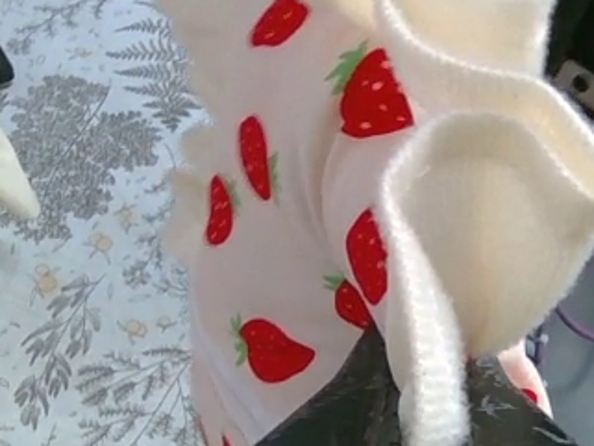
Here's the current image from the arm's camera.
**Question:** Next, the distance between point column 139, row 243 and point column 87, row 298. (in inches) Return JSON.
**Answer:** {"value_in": 2.2}

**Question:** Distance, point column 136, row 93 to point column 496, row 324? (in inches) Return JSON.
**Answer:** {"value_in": 23.1}

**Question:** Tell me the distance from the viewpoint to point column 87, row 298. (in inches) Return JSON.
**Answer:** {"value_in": 21.6}

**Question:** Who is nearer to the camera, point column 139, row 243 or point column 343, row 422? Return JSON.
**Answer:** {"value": "point column 343, row 422"}

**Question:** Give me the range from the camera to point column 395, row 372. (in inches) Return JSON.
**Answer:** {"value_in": 4.1}

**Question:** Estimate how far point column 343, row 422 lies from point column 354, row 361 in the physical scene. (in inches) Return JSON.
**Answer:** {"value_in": 0.9}

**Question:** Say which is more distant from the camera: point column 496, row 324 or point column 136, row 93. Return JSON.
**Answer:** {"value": "point column 136, row 93"}

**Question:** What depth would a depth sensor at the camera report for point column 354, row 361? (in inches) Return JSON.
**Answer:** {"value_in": 4.5}

